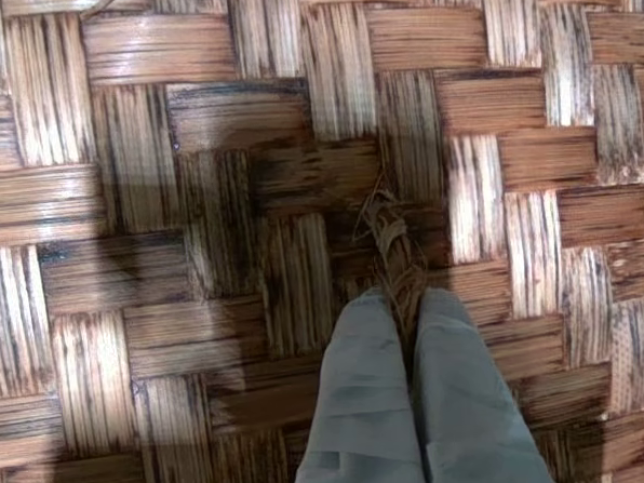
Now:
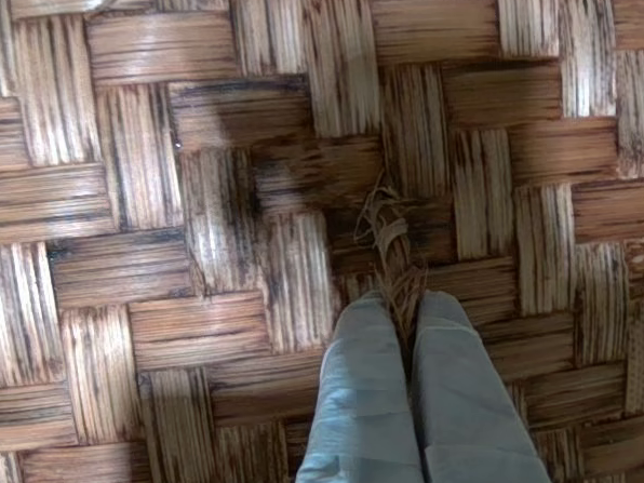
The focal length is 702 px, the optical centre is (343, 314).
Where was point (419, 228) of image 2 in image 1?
moved
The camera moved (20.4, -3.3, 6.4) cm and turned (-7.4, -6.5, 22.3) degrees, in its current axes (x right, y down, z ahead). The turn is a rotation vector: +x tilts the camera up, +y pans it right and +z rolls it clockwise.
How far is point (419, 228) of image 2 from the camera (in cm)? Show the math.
In image 1: it moved, so can't triangulate
Depth ≈ 13.9 cm
